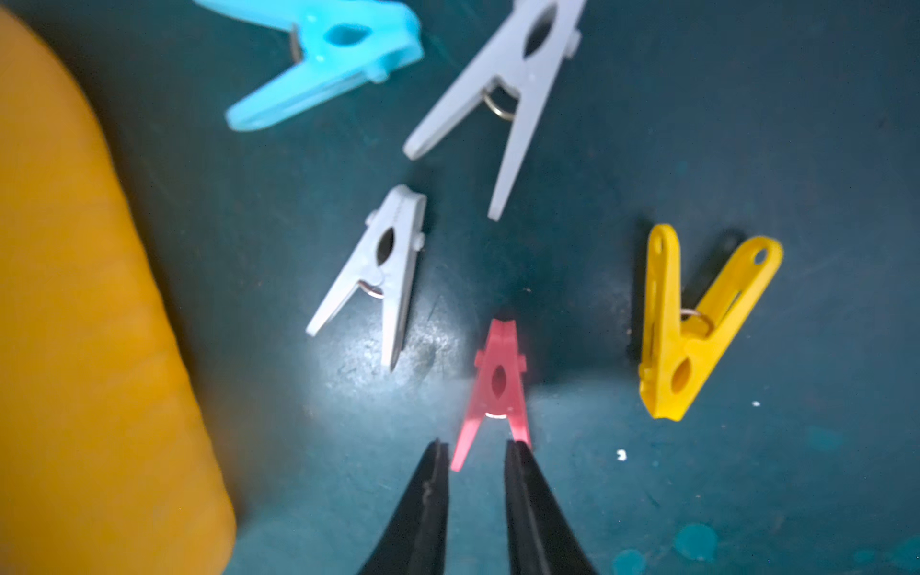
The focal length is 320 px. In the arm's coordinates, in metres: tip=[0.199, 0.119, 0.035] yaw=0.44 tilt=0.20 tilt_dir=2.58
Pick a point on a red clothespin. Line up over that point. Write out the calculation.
Red clothespin: pixel (498, 384)
Where the gripper would land: (482, 418)
Error right in the picture ≈ 0.005 m
Error up in the picture ≈ 0.014 m
Picture right, in the arm's axes = (cos(yaw), sin(yaw)) = (cos(0.44), sin(0.44)) = (0.905, 0.426)
Picture up, in the arm's axes = (-sin(yaw), cos(yaw)) = (-0.426, 0.905)
Move = error right × picture right + error up × picture up = 0.005 × (0.905, 0.426) + 0.014 × (-0.426, 0.905) = (-0.001, 0.015) m
Target = tip + move = (0.199, 0.119) + (-0.001, 0.015) = (0.198, 0.134) m
Distance to move = √((-0.001)² + 0.015²) = 0.015 m
Lined up before moving (within 0.02 m)? 0.015 < 0.02, so yes
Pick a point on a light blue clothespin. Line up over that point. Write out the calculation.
Light blue clothespin: pixel (338, 54)
Where the gripper would land: (482, 418)
Error right in the picture ≈ -0.042 m
Error up in the picture ≈ 0.107 m
Picture right, in the arm's axes = (cos(yaw), sin(yaw)) = (cos(0.44), sin(0.44)) = (0.905, 0.426)
Picture up, in the arm's axes = (-sin(yaw), cos(yaw)) = (-0.426, 0.905)
Move = error right × picture right + error up × picture up = -0.042 × (0.905, 0.426) + 0.107 × (-0.426, 0.905) = (-0.084, 0.079) m
Target = tip + move = (0.199, 0.119) + (-0.084, 0.079) = (0.115, 0.198) m
Distance to move = √((-0.084)² + 0.079²) = 0.115 m
Lined up before moving (within 0.02 m)? 0.115 ≥ 0.02, so no
